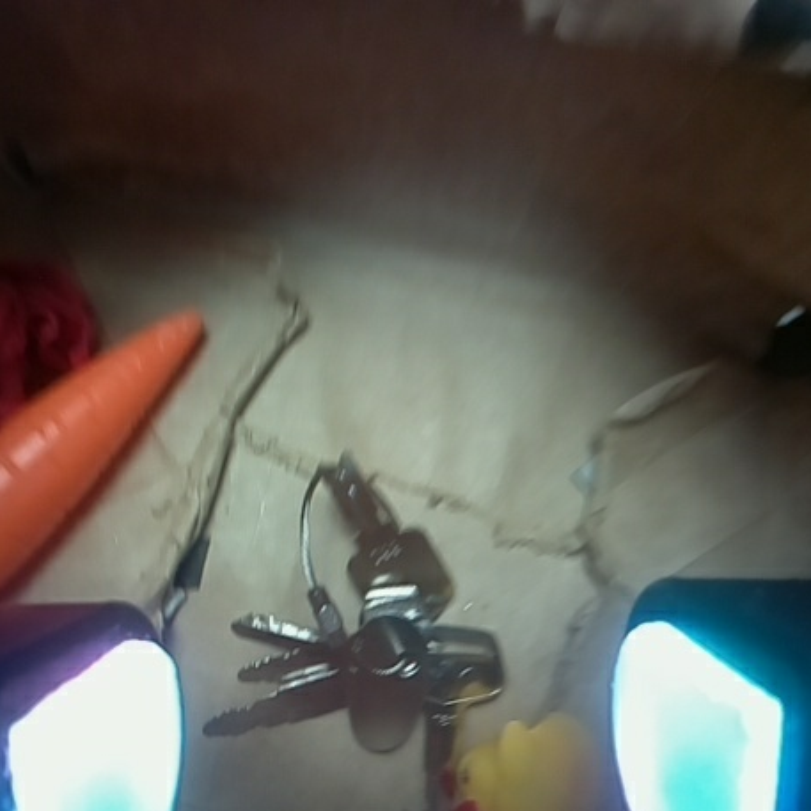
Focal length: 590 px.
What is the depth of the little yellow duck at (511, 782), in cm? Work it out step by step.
True span ≈ 2.9 cm
Endpoints: (456, 782), (584, 782)
Span in the image = 584 - 456 = 128 px
Depth = focal length × true span / span in the image = 590 × 2.9 / 128 = 13.4 cm
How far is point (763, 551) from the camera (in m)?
0.154
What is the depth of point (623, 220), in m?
0.163
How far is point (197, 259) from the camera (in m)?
0.174
